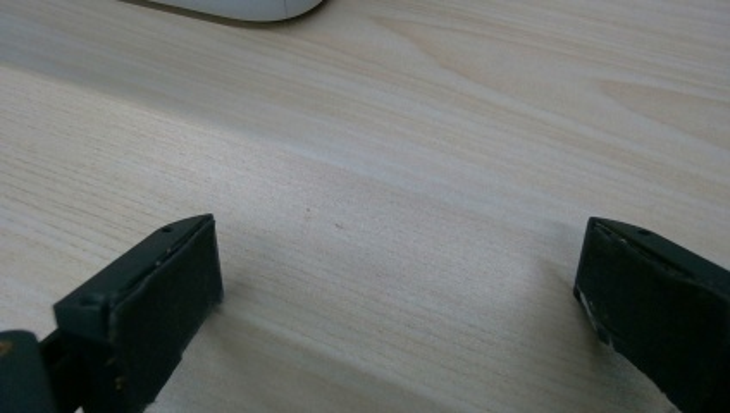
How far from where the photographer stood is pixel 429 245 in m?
0.11

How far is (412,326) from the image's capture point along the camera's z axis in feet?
0.31

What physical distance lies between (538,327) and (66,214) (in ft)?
0.45

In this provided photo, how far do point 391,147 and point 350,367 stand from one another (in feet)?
0.22

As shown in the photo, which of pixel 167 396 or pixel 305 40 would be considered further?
pixel 305 40

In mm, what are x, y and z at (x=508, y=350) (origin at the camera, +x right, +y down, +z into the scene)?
(36, 36, 93)

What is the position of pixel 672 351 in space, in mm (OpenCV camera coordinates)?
(54, 25, 65)

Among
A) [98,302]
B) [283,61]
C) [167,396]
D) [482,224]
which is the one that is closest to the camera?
[98,302]

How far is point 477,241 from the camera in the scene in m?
0.11

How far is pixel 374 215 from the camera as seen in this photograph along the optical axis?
11.0cm

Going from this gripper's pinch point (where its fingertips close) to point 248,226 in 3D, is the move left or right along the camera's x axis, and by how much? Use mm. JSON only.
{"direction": "left", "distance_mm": 42}

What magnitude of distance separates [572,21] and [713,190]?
8.1cm

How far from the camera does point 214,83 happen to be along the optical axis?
0.437 feet

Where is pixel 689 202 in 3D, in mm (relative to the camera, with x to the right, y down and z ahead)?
(98, -1, 112)

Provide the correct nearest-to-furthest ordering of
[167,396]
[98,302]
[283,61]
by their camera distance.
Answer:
[98,302]
[167,396]
[283,61]

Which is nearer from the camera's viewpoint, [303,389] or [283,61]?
[303,389]

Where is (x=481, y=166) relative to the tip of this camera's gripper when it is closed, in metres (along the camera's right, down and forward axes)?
(0.028, -0.019, 0.006)

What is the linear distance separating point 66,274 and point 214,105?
6.7cm

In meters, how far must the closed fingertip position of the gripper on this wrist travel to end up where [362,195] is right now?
0.01

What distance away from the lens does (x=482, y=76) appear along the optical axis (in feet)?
0.44

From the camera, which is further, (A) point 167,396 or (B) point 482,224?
(B) point 482,224

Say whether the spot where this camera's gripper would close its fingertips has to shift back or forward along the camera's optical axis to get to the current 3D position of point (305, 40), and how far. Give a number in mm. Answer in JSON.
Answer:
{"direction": "forward", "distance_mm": 31}

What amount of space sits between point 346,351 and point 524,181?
0.07 metres

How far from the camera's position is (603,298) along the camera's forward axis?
79mm

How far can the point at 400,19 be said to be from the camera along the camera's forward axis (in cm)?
14.9

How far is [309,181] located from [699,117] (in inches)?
5.29

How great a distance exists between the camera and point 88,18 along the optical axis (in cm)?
14.8
